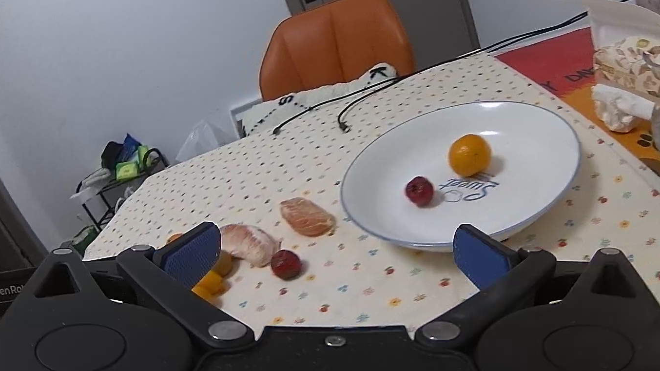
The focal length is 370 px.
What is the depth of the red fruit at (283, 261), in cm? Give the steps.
Physical size ~ 2.6 cm
Edges: (277, 251), (293, 278)
Size in pixels = sqrt((293 - 277)**2 + (278 - 251)**2) = 31 px
Distance = focal length * physical size / size in pixels = 370 * 2.6 / 31 = 31.0 cm
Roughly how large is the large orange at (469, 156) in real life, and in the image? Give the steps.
Physical size ~ 3.4 cm
Edges: (461, 137), (477, 173)
Size in pixels = sqrt((477 - 461)**2 + (173 - 137)**2) = 39 px
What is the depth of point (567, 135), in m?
0.256
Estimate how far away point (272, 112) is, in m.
1.002
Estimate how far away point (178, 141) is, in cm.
193.9
